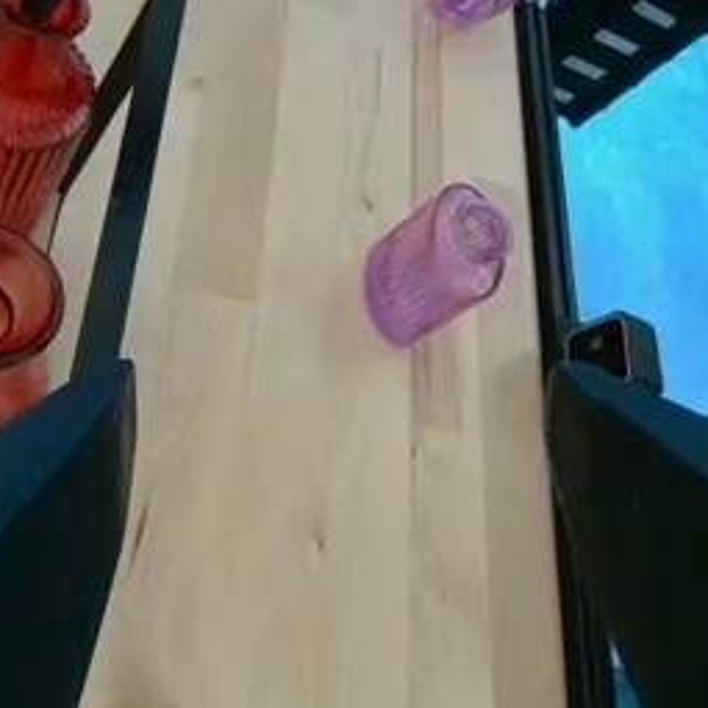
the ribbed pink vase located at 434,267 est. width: 5.8cm.
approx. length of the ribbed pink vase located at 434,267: 9.0cm.
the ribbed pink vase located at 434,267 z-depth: 44.9cm.
